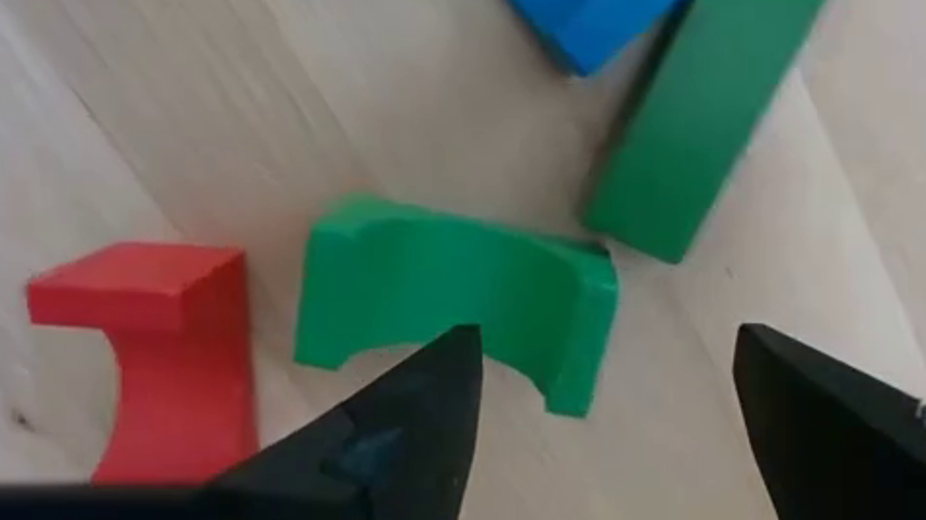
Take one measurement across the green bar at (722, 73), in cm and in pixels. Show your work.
Real size ≈ 2.3 cm
Edge pixels: (671, 46), (769, 98)
Size in pixels = √((769 − 671)² + (98 − 46)²) = 111 px
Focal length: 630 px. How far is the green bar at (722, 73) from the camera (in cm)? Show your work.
Distance = focal length × real size / size in pixels = 630 × 2.3 / 111 = 13.1 cm
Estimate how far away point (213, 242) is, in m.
0.146
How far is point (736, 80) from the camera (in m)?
0.125
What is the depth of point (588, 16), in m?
0.108
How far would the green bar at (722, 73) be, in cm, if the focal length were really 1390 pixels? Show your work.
Distance = focal length × real size / size in pixels = 1390 × 2.3 / 111 = 28.8 cm
